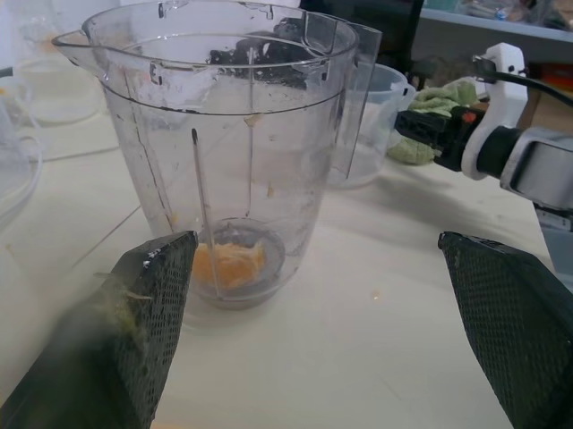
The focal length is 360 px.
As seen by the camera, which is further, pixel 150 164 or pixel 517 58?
pixel 517 58

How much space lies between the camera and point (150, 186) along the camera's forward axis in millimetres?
166

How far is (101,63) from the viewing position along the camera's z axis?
0.13 m

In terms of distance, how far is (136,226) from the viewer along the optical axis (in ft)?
1.02

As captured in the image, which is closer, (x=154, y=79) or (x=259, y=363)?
(x=154, y=79)

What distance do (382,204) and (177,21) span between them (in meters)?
0.25

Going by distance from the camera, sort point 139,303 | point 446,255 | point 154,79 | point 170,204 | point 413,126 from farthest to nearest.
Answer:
point 413,126, point 170,204, point 154,79, point 446,255, point 139,303

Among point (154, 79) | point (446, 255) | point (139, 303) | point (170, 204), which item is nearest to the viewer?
point (139, 303)

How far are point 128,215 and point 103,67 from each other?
0.687 ft

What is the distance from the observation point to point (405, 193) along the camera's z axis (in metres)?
0.38

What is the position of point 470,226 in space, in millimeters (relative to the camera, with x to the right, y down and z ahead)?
(182, 8, 339)

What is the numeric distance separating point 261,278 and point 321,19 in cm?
15.7

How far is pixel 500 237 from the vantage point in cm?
33.1

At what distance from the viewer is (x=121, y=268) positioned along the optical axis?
69 mm

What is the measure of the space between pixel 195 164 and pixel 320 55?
0.373ft

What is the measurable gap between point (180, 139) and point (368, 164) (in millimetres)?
298

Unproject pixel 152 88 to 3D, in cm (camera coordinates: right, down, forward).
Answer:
(-4.8, -4.8, 12.9)

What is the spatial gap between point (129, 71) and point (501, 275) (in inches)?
5.24

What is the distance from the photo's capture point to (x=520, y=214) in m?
0.36

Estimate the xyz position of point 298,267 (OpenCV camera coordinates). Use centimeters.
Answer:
(1.2, 4.0, 28.2)

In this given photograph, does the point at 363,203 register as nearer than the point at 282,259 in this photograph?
No

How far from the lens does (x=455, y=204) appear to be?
368 millimetres

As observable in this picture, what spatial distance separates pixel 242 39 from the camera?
0.22m
